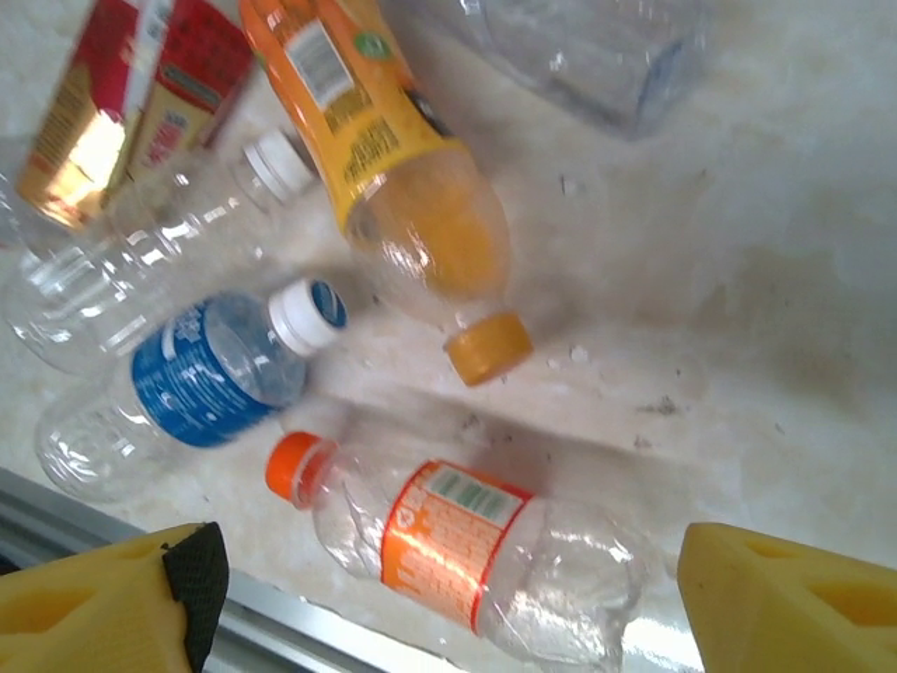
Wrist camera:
If the orange-label bottle at (463, 539) were knocked directly away from the blue-label bottle at (198, 380), would it slide toward the right or left edge of the picture?
right

Someone faces the lens and wants the blue-label bottle at (198, 380). Starting from the orange-label bottle at (463, 539), which way should they reach, their left or right?
right

Rejecting the object shown lower in the frame, which of the orange juice bottle at (408, 184) or the orange-label bottle at (463, 539) would be chosen?
the orange juice bottle

If the photo is trimmed a little at a time from the top, which of the orange juice bottle at (408, 184) or the orange-label bottle at (463, 539) gets cut off first?
the orange juice bottle

